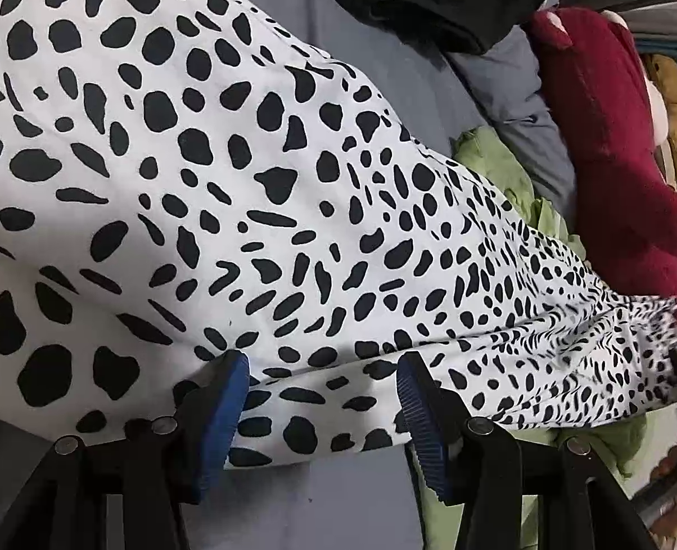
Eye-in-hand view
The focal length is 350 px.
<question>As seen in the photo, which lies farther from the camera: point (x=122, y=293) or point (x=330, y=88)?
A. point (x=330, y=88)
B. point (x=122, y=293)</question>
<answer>A. point (x=330, y=88)</answer>
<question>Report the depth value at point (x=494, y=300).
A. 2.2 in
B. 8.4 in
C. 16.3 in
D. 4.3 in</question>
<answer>B. 8.4 in</answer>
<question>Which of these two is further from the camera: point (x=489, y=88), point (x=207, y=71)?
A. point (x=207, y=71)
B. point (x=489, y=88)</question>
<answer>B. point (x=489, y=88)</answer>
